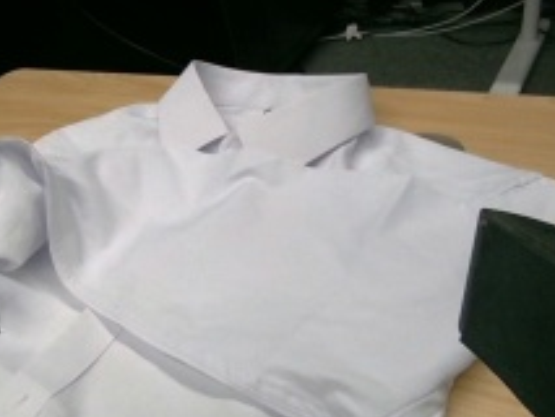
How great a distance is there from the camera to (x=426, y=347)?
27.2 centimetres

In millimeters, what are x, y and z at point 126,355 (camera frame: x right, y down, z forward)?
(-85, 83, 311)

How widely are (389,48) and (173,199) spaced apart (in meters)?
1.667

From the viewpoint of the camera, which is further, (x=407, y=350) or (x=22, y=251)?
(x=22, y=251)

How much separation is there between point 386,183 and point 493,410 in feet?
0.460

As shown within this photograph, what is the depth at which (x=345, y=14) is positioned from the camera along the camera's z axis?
2121mm

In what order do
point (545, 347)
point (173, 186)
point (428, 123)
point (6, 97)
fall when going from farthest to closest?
point (6, 97) > point (428, 123) > point (173, 186) > point (545, 347)

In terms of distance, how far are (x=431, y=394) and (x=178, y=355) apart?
0.396 feet

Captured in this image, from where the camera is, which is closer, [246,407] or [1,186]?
[246,407]

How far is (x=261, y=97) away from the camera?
49.2 centimetres

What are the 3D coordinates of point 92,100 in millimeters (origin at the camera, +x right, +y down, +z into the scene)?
(-198, -116, 583)

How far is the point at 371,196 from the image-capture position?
1.169 feet

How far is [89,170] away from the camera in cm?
40.5

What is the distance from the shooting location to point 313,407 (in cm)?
26.2

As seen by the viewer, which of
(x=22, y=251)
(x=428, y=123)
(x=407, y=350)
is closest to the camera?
(x=407, y=350)

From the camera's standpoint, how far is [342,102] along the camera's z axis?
0.408 meters

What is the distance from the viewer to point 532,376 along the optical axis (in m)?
0.086

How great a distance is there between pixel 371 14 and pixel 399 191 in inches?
75.70

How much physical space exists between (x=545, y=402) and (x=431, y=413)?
180 mm

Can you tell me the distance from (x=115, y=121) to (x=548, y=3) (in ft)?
6.072

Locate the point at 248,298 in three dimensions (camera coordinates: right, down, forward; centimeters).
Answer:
(-1.7, 5.0, 31.8)

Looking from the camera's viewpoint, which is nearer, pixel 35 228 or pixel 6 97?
pixel 35 228

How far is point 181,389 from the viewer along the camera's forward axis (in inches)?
11.37
